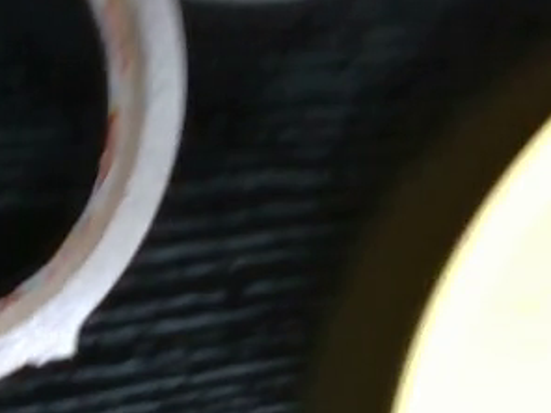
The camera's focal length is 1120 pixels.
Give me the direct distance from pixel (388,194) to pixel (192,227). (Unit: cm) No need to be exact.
4

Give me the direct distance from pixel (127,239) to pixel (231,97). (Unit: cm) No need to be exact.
3

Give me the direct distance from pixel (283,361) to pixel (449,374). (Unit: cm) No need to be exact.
3

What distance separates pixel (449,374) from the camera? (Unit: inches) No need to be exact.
8

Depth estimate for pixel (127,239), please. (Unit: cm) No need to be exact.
17

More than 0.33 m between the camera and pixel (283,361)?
No.

